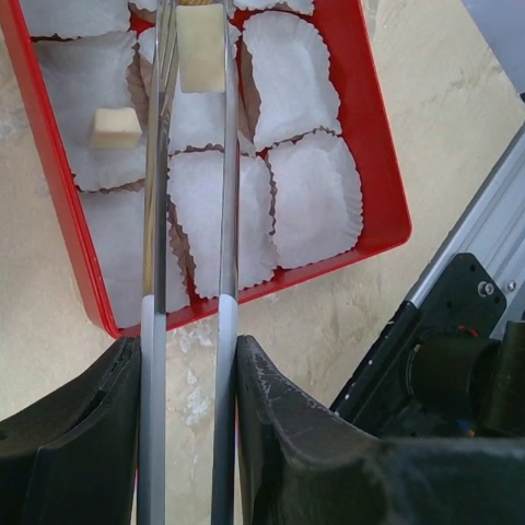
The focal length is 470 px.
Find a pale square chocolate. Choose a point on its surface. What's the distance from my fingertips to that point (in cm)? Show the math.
Where the fingertips would meet: at (190, 346), depth ≈ 14.8 cm
Pale square chocolate: at (201, 49), depth ≈ 15.8 cm
Forward = object depth - fingertip depth = 15.8 - 14.8 = 1.0 cm
Right of the fingertips ≈ 0.3 cm
Down from the fingertips ≈ -9.8 cm
Straight-line distance = √(forward² + right² + down²) = √(1.0² + 0.3² + (-9.8)²) = 9.9 cm
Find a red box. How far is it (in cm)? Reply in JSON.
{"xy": [72, 230], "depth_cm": 23.6}
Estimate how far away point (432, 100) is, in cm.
38.9
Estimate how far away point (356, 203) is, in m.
0.332
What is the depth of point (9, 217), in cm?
26.2
